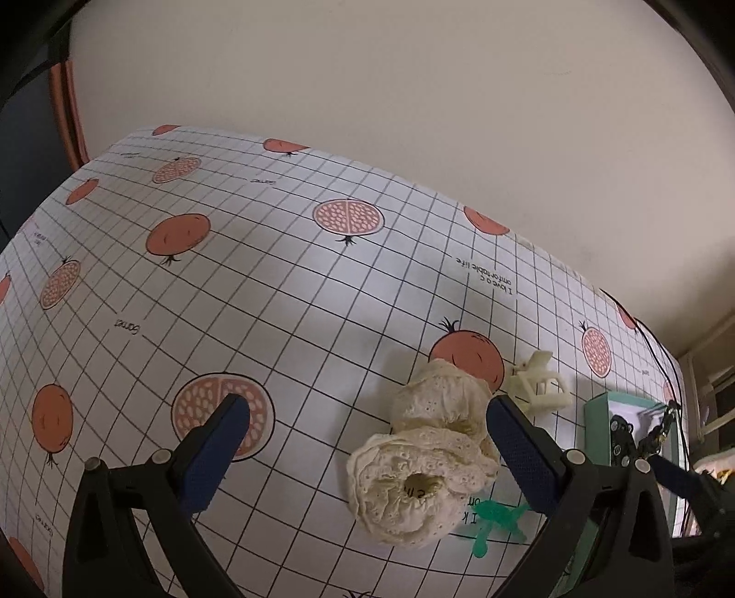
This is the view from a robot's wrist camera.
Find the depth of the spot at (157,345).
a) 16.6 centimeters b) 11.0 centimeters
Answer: a
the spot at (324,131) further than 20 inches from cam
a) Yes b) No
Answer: b
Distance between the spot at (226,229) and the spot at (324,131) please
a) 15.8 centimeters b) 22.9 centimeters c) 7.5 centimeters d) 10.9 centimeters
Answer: b
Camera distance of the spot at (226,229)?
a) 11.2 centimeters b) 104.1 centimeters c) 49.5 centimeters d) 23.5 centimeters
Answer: d
